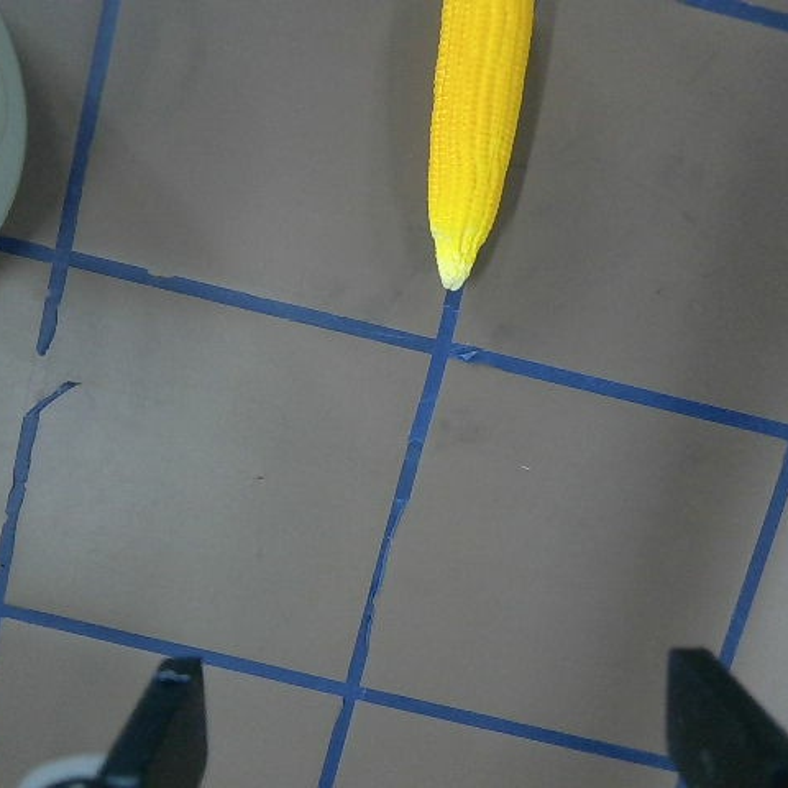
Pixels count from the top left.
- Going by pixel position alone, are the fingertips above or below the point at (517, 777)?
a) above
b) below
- a) above
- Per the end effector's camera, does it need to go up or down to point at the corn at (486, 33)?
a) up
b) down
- a) up
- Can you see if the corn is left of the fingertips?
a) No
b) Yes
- a) No
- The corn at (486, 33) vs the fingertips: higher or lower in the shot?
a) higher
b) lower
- a) higher
